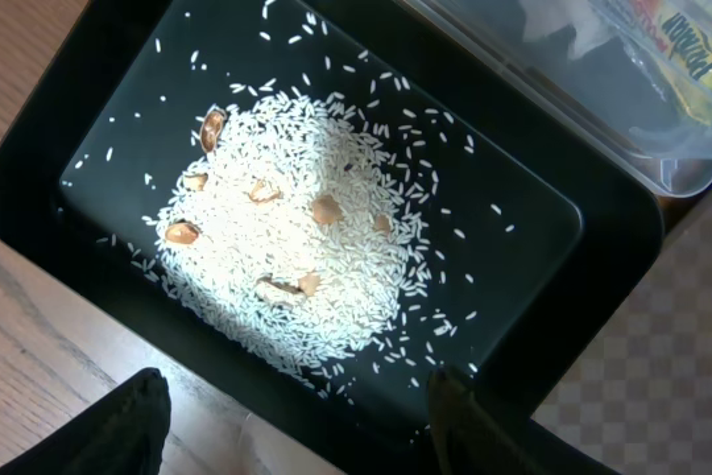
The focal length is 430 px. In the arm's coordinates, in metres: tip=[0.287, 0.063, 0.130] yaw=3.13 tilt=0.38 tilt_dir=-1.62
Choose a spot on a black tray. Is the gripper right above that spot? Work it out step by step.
Black tray: pixel (559, 269)
Where the gripper would land: (289, 281)
Gap right in the picture ~ 0.148 m
Gap up in the picture ~ 0.007 m
Picture right, in the arm's axes = (cos(yaw), sin(yaw)) = (cos(3.13), sin(3.13)) = (-1.000, 0.012)
Picture up, in the arm's axes = (-sin(yaw), cos(yaw)) = (-0.012, -1.000)
Move = gap right * picture right + gap up * picture up = 0.148 * (-1.000, 0.012) + 0.007 * (-0.012, -1.000) = (-0.148, -0.005) m
Goal = tip + move = (0.287, 0.063) + (-0.148, -0.005) = (0.139, 0.058) m
Distance to move = sqrt((-0.148)**2 + (-0.005)**2) = 0.148 m
Lined up (within 0.02 m)? 0.148 >= 0.02, so no
